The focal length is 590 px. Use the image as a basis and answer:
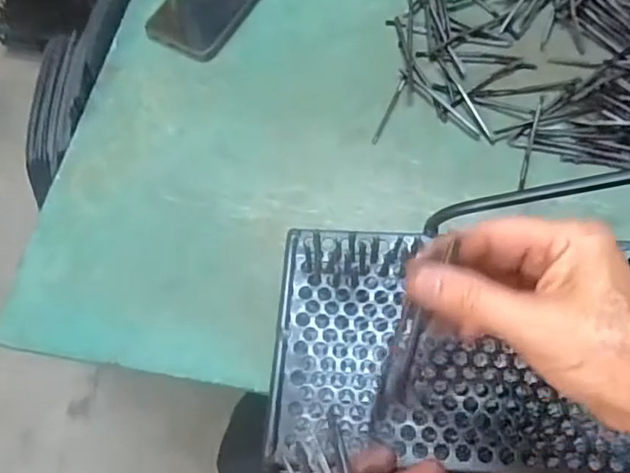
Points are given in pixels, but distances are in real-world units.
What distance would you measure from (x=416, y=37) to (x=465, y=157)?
0.457 ft

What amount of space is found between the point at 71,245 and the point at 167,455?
2.105 ft

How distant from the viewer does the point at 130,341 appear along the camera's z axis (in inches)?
17.23

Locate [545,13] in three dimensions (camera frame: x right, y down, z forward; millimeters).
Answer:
(220, -213, 554)

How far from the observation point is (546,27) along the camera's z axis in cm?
55.1

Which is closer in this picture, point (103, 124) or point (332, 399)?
point (332, 399)

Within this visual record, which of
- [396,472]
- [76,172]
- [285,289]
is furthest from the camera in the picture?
[76,172]

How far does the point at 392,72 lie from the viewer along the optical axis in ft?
1.762

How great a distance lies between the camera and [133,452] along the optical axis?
0.999m

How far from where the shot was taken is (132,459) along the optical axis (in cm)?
99.3

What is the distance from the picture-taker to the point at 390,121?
515 millimetres

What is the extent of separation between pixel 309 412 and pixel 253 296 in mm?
139

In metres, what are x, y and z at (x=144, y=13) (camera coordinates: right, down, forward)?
(-0.166, -0.218, 0.577)

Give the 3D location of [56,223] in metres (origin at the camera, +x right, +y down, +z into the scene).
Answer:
(-0.213, -0.011, 0.491)

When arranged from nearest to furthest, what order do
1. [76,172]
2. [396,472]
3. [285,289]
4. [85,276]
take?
[396,472]
[285,289]
[85,276]
[76,172]

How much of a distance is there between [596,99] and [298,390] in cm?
36.7

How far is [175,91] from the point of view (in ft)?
1.796

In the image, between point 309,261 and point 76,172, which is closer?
point 309,261

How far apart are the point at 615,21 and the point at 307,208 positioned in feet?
1.102

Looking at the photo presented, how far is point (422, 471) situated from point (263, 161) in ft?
0.966

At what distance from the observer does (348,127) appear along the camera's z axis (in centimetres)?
51.7

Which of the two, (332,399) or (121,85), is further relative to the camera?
(121,85)

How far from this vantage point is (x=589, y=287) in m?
0.238
